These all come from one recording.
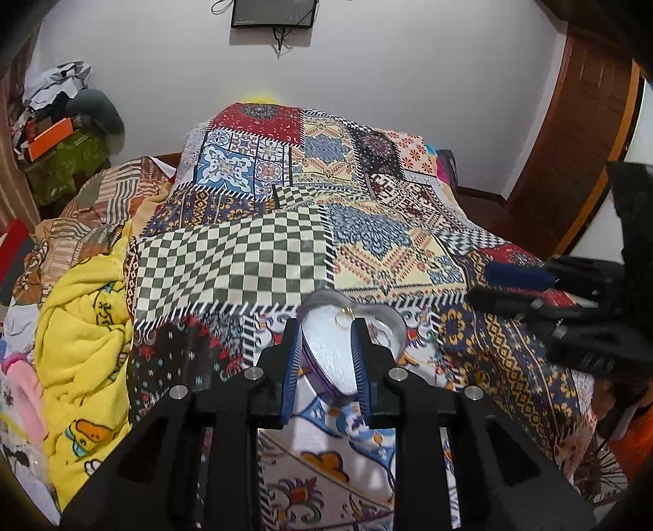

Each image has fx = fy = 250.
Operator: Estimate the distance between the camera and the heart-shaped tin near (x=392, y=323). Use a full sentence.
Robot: The distance between the lens and the heart-shaped tin near (x=392, y=323) is 22.2 cm.
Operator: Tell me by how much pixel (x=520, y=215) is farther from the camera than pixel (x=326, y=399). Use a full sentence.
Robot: Pixel (x=520, y=215) sits deeper in the scene than pixel (x=326, y=399), by 142.0 cm.
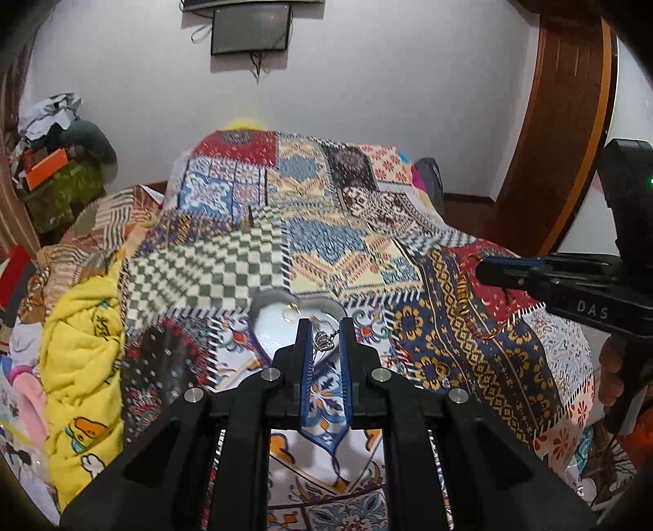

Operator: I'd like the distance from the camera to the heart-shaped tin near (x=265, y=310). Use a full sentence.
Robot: From where the picture was taken, the heart-shaped tin near (x=265, y=310) is about 24.8 cm away.
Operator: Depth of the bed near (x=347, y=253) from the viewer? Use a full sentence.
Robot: The bed near (x=347, y=253) appears at a camera distance of 32.4 cm.
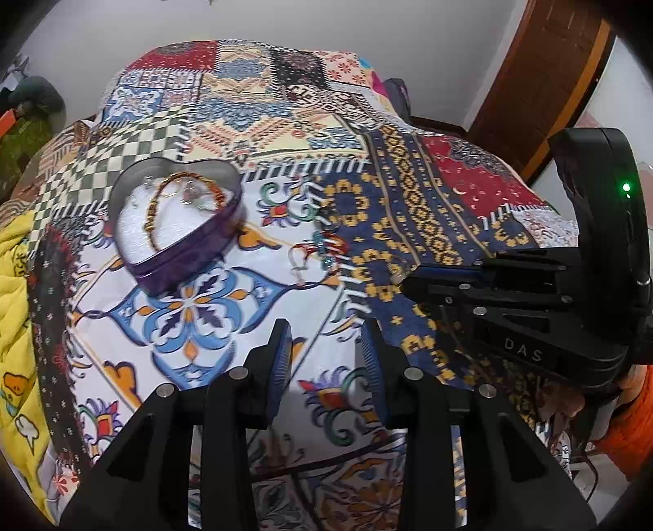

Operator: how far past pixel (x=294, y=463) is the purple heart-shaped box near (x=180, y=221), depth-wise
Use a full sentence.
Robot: From the viewpoint, the purple heart-shaped box near (x=180, y=221) is farther than pixel (x=294, y=463) by approximately 4.7 cm.
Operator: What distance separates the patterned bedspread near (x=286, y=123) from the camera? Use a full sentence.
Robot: The image puts the patterned bedspread near (x=286, y=123) at a depth of 21.3 cm.
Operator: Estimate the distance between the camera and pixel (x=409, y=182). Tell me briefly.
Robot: Pixel (x=409, y=182) lies at roughly 22.9 cm from the camera.
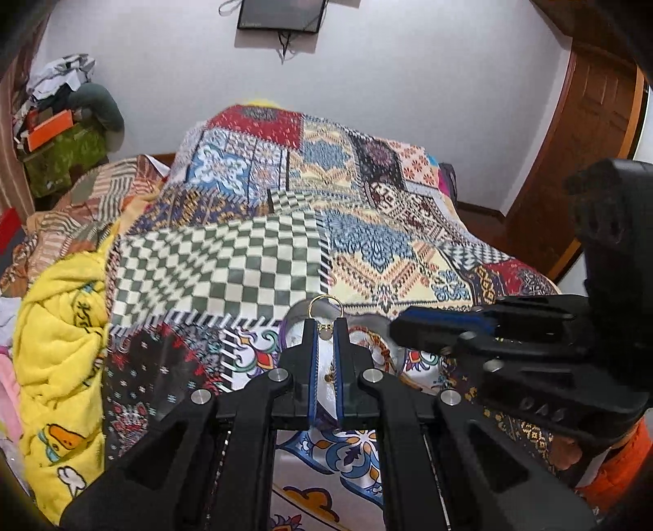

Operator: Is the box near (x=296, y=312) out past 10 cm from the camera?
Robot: Yes.
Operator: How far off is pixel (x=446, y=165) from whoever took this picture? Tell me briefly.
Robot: Measured from the camera, pixel (x=446, y=165) is 141.5 cm away.
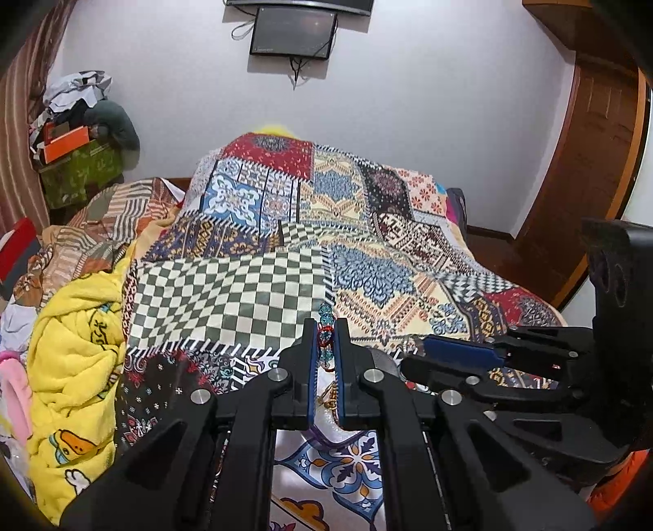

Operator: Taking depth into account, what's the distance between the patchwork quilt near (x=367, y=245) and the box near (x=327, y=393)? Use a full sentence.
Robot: The patchwork quilt near (x=367, y=245) and the box near (x=327, y=393) sit about 27.4 cm from each other.
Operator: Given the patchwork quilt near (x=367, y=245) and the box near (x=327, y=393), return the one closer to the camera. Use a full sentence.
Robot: In this photo, of the patchwork quilt near (x=367, y=245) and the box near (x=327, y=393), the one closer to the camera is the box.
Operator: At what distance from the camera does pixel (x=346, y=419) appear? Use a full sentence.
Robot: Seen from the camera, pixel (x=346, y=419) lies at a depth of 6.9 cm.
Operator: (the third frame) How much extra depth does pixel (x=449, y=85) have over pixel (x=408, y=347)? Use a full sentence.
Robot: The front-to-back separation from pixel (x=408, y=347) back to pixel (x=449, y=85) is 122.2 cm.
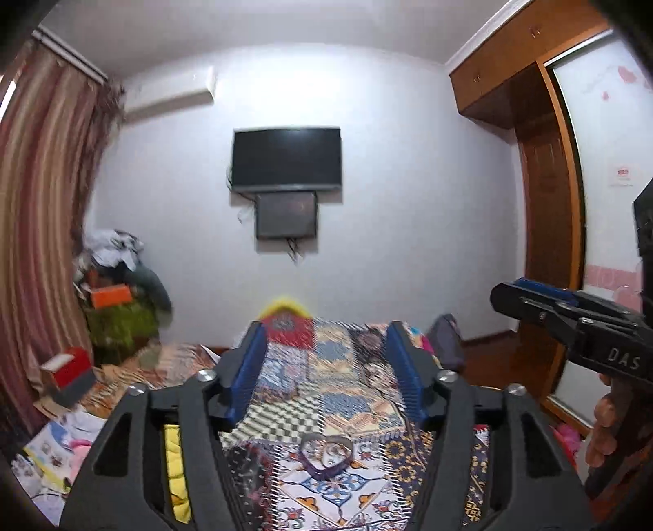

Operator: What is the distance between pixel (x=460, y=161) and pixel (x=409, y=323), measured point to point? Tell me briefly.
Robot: Pixel (x=460, y=161) and pixel (x=409, y=323) are 133.3 cm apart.
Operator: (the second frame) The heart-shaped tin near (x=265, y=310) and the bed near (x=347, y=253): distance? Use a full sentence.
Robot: The distance from the heart-shaped tin near (x=265, y=310) to the bed near (x=347, y=253) is 13.1 cm.
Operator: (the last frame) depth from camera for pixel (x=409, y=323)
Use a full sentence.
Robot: The estimated depth of pixel (x=409, y=323) from the camera is 176.4 cm.
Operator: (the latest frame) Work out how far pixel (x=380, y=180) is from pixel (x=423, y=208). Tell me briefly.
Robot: Pixel (x=380, y=180) and pixel (x=423, y=208) are 37.8 cm apart.
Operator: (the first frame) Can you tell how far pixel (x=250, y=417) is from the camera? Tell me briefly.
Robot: The camera depth at pixel (x=250, y=417) is 6.1 cm.
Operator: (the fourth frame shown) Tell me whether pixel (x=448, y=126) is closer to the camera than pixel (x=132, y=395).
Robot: No.
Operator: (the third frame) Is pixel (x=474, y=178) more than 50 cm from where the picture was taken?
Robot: No.
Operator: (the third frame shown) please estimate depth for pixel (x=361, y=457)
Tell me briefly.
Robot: Pixel (x=361, y=457) has a depth from the camera of 9.3 cm.
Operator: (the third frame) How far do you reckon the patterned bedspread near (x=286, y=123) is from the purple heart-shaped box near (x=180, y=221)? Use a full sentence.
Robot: The estimated distance from the purple heart-shaped box near (x=180, y=221) to the patterned bedspread near (x=286, y=123) is 14.4 cm.
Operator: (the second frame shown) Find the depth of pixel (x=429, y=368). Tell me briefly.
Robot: Measured from the camera, pixel (x=429, y=368) is 23.9 cm away.
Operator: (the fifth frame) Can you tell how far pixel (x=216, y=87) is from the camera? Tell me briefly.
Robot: The range from the camera to pixel (x=216, y=87) is 97.8 cm.
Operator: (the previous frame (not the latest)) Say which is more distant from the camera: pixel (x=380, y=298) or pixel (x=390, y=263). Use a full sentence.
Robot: Comparing how far pixel (x=380, y=298) and pixel (x=390, y=263) are from the camera, the farther is pixel (x=390, y=263).
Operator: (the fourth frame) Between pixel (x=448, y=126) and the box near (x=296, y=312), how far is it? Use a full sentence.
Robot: The 3D distance between the box near (x=296, y=312) and pixel (x=448, y=126) comes to 163.4 cm.
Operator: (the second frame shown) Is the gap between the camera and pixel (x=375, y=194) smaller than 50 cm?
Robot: No.
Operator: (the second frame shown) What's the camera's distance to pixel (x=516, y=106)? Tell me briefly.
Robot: From the lens, pixel (x=516, y=106) is about 129.2 cm away.
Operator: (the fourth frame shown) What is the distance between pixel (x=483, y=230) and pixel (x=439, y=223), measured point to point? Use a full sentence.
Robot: The direct distance between pixel (x=483, y=230) and pixel (x=439, y=223) works out to 148.8 cm.
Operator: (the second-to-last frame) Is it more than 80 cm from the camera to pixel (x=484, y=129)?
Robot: Yes.
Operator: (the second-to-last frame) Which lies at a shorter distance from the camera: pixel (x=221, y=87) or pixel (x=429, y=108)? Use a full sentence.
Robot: Comparing pixel (x=221, y=87) and pixel (x=429, y=108), the smaller distance from the camera belongs to pixel (x=221, y=87).
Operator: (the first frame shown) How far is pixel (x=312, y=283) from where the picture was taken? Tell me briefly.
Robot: Measured from the camera, pixel (x=312, y=283) is 26.0 cm away.
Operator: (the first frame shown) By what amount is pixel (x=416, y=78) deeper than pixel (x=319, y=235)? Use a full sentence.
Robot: The offset in depth of pixel (x=416, y=78) relative to pixel (x=319, y=235) is 80.5 cm.
